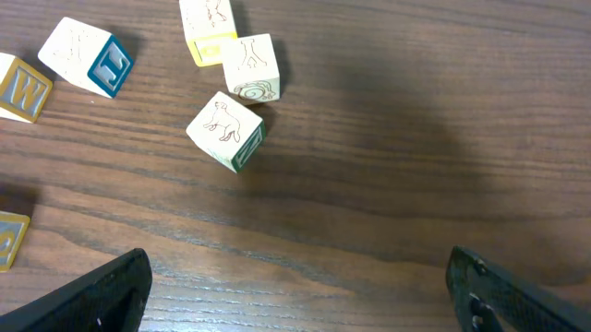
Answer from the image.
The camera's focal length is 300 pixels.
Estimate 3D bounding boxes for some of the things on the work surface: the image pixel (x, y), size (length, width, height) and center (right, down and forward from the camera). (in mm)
- wooden alphabet block: [226, 130], [33, 31, 30], [-38, -16, 172] mm
- wooden alphabet block: [89, 57], [34, 33, 30], [-125, -62, 179] mm

